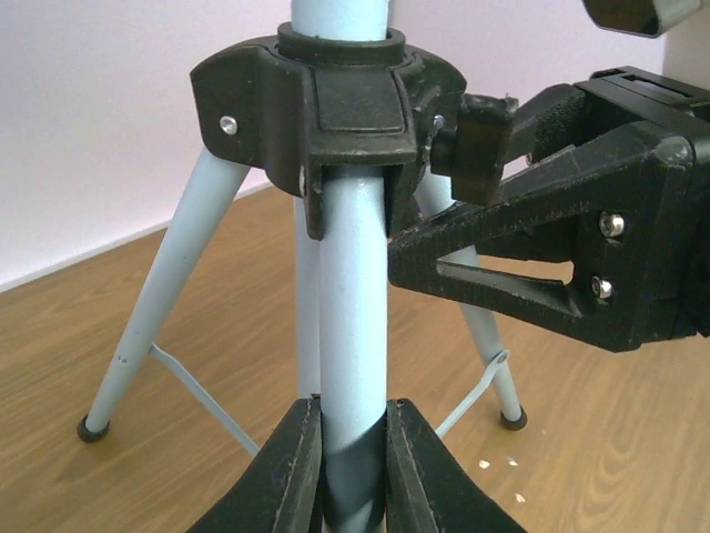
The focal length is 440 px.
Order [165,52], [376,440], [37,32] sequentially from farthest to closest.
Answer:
[165,52]
[37,32]
[376,440]

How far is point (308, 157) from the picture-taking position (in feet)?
0.23

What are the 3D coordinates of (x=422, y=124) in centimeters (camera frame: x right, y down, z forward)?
(1.4, -3.0, 8.9)

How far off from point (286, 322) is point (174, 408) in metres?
0.12

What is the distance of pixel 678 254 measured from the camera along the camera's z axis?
0.12 m

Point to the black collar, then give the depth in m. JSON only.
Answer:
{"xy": [334, 100], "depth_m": 0.076}

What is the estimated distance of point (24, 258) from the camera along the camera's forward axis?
44.8 cm

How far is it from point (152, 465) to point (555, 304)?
0.29m

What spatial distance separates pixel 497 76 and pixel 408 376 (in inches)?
17.46

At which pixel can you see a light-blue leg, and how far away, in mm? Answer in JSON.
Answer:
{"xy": [353, 301], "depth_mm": 78}

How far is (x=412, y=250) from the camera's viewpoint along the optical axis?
0.437ft

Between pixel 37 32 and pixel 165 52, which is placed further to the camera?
pixel 165 52

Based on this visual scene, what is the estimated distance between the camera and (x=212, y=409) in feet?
1.09

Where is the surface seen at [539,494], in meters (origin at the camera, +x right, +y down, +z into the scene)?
(0.132, 0.159, 0.306)

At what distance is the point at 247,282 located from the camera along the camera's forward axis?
45.9 cm

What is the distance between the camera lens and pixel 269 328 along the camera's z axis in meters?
0.41

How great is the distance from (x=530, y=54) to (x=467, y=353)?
0.40 metres

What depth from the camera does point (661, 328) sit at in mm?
130

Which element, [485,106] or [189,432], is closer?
[485,106]
